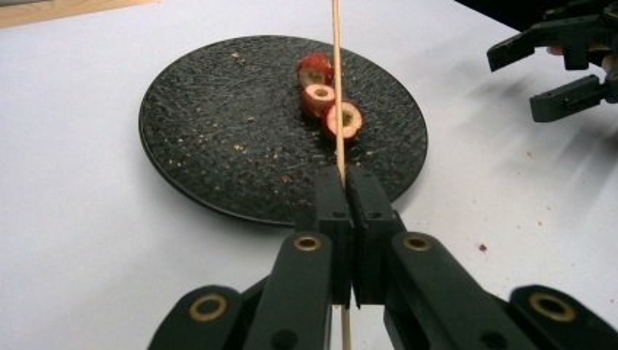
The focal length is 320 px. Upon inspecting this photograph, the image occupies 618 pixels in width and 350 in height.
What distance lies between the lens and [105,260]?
0.554 feet

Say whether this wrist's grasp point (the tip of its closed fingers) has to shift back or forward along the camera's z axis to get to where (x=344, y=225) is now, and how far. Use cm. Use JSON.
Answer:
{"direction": "back", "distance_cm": 3.3}

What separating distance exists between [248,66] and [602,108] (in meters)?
0.375

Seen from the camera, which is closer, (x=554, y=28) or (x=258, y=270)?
(x=258, y=270)

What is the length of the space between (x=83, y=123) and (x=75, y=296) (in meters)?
0.132

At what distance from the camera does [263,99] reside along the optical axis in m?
0.256

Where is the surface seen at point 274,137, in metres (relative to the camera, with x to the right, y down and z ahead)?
(-0.024, -0.027, 0.232)

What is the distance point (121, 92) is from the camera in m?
0.256

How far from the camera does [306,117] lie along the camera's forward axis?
0.252 meters

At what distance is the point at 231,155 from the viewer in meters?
0.213

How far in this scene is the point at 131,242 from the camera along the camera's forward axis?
177mm

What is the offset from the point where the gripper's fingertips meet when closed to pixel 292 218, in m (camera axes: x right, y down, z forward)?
(-0.019, 0.018, 0.064)

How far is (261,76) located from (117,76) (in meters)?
0.123

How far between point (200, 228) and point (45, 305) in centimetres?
7.9

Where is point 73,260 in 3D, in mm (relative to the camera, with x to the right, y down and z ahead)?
(-125, 46, 167)

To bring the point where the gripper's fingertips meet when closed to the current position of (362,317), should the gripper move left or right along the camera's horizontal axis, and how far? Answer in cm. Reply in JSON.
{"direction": "right", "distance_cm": 1.9}

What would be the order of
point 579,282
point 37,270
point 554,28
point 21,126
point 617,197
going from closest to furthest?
point 37,270 → point 579,282 → point 21,126 → point 617,197 → point 554,28

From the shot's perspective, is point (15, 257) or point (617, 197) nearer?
point (15, 257)

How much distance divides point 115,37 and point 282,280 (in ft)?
1.123

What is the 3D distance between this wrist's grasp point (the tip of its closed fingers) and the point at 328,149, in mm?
122

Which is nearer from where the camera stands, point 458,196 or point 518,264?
point 518,264

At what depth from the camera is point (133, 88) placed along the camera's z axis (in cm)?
26.1

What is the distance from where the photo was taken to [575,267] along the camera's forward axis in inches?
8.06

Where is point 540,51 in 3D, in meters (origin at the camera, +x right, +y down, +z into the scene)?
(0.306, -0.162, 0.412)

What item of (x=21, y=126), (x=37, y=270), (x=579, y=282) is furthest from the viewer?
(x=21, y=126)

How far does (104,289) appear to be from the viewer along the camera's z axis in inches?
6.27

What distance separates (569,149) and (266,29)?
325 mm
